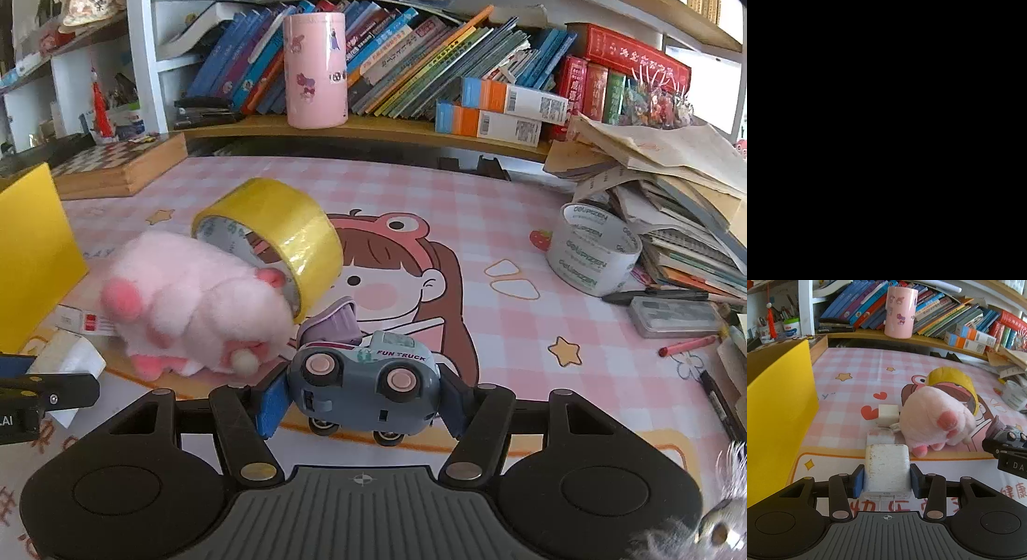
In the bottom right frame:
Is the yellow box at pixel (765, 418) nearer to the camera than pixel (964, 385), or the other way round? The yellow box at pixel (765, 418)
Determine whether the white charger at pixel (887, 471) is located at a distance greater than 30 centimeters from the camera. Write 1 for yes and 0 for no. 0
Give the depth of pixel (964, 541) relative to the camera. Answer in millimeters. About 39 millimeters
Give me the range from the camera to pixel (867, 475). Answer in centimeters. About 12.2 centimeters
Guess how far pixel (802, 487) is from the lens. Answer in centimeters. About 8.0 centimeters
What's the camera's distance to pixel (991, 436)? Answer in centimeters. About 18.6 centimeters
